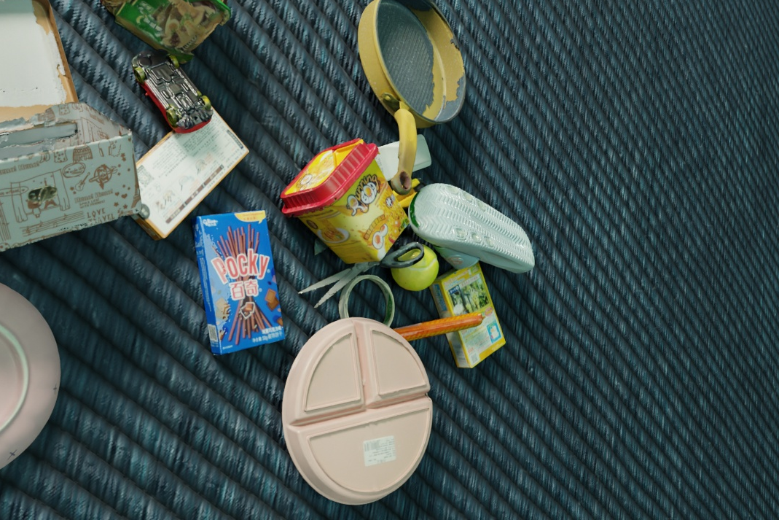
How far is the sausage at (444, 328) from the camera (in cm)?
93.0
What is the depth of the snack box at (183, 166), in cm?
73.9
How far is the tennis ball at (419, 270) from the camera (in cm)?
91.1
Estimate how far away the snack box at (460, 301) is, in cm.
99.2
